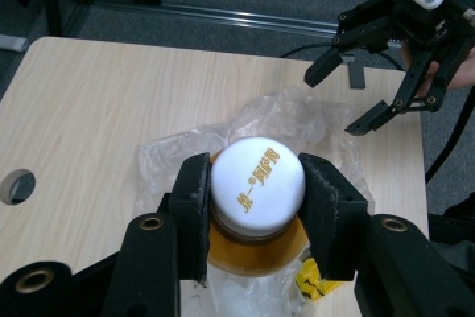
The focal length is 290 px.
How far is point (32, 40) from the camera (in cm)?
131.8
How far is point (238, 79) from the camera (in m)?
0.416
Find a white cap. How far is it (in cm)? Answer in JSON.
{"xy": [257, 169], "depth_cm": 9.2}
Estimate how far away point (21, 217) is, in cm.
36.0
